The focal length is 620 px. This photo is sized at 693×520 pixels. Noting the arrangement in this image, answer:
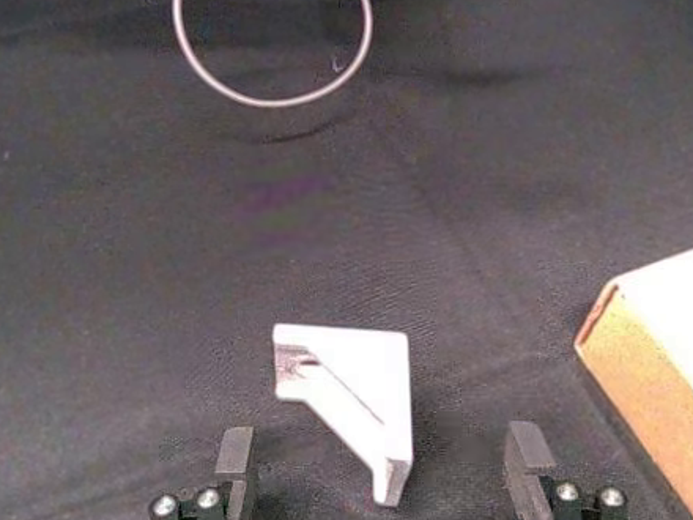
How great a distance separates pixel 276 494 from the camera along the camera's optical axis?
0.618 ft

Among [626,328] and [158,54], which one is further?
[158,54]

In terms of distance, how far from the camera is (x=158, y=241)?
244 mm

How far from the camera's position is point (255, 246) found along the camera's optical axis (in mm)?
245

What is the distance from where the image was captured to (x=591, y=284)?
243 mm

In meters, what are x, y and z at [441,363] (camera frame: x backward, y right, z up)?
(-0.218, 0.033, -0.036)

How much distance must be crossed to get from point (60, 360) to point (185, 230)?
0.222ft

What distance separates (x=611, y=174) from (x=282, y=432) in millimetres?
189

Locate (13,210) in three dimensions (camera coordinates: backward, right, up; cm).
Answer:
(-25.0, -13.7, 2.0)

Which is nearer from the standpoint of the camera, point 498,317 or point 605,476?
point 605,476

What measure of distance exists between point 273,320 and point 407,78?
15.9 cm

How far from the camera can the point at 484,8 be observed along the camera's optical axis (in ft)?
1.192

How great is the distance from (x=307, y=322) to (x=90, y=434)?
80mm

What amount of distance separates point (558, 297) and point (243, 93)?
0.573ft

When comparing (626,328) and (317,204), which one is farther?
(317,204)

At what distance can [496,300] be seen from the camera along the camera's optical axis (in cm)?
23.6

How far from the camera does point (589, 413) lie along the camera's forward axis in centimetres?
20.9

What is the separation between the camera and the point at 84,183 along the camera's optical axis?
0.261 m

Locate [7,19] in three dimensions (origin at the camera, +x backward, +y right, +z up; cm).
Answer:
(-33.1, -18.7, 13.2)

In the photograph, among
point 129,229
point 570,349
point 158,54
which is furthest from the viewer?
point 158,54

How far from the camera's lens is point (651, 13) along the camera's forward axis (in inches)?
14.64

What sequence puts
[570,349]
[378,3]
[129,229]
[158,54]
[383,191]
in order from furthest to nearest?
1. [378,3]
2. [158,54]
3. [383,191]
4. [129,229]
5. [570,349]

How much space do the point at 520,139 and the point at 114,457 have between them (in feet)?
0.719
